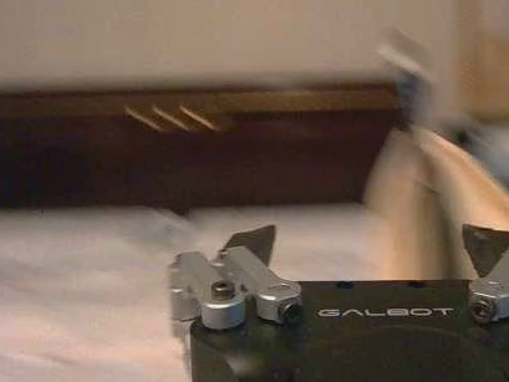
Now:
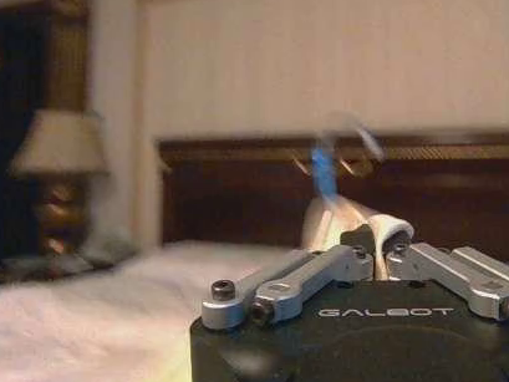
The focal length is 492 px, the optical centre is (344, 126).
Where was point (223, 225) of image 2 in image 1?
[46, 191]
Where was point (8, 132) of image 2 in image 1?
out of view
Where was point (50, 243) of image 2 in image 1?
out of view
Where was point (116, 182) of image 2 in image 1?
out of view
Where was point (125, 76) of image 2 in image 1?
out of view
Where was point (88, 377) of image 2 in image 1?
out of view
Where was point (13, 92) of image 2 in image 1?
out of view
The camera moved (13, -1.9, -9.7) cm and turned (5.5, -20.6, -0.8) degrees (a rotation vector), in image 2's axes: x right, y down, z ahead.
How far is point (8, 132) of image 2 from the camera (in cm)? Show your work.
Match in image 1: out of view, so can't triangulate
Depth by eye ≈ 329.4 cm
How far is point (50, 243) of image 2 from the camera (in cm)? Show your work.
Match in image 1: out of view, so can't triangulate
Depth by eye ≈ 247.9 cm
